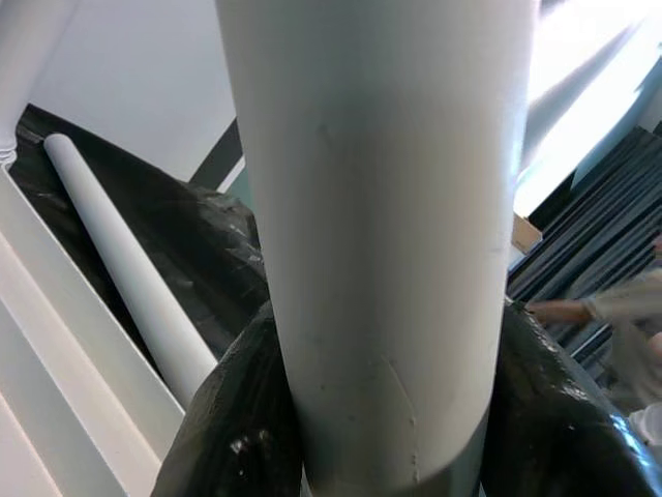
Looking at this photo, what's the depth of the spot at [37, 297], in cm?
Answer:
24.0
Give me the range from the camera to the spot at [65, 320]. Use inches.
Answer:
9.4
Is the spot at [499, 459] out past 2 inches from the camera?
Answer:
Yep
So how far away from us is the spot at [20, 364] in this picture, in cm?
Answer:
19.9
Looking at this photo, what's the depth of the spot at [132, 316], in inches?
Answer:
11.2
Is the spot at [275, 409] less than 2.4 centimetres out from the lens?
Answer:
Nope
